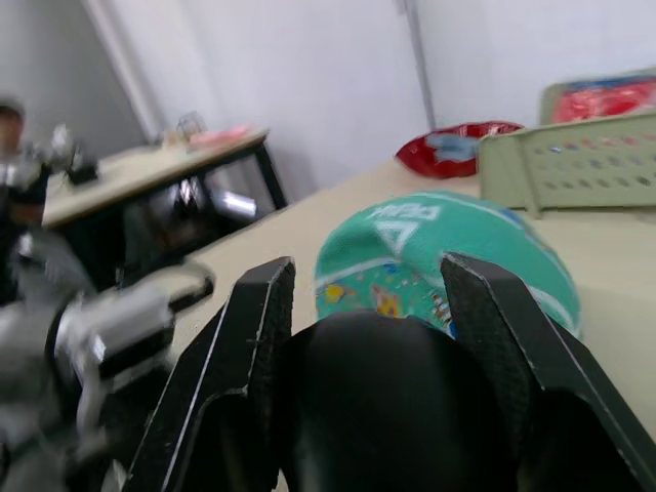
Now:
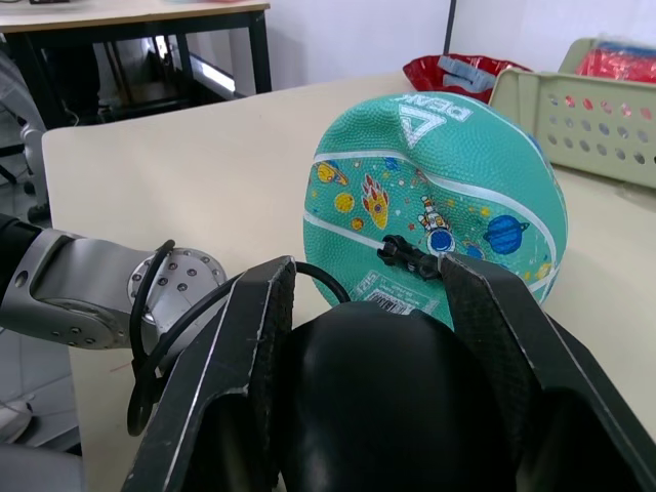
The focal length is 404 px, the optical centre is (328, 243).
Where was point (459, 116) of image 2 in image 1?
[430, 216]
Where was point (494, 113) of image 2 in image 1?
[463, 200]
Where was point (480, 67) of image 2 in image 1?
[467, 134]
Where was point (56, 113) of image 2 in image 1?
[105, 277]
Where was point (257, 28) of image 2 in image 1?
[261, 155]
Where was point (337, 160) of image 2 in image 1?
[341, 279]
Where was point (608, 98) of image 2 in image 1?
[588, 137]
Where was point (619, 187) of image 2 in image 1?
[637, 211]
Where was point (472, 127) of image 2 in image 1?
[445, 222]
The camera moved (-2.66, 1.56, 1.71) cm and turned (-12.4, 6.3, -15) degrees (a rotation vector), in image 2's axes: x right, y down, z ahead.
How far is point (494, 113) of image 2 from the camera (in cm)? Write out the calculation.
In image 1: (463, 200)
Lens distortion: small
Corrected for the turn = (463, 200) rotated by (12.4, -6.3, 15) degrees = (438, 144)
Shift in x = 438 − 494 = -56 px
Pixels from centre = 438 − 328 = 110 px
Depth = (focal length × move right − pixels from centre × move ahead) ÷ shift = (404 × (-2.66) − 110 × 1.71) ÷ (-56) = (-1074.64 − 188.1) ÷ (-56) = -1262.74 ÷ (-56) = 22.5 cm
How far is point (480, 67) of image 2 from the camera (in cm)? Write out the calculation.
In image 1: (467, 134)
Lens distortion: small
Corrected for the turn = (467, 134) rotated by (12.4, -6.3, 15) degrees = (463, 77)
Shift in x = 463 − 480 = -17 px
Pixels from centre = 463 − 328 = 135 px
Depth = (focal length × move right − pixels from centre × move ahead) ÷ shift = (404 × (-2.66) − 135 × 1.71) ÷ (-17) = (-1074.64 − 230.85) ÷ (-17) = -1305.49 ÷ (-17) = 76.8 cm
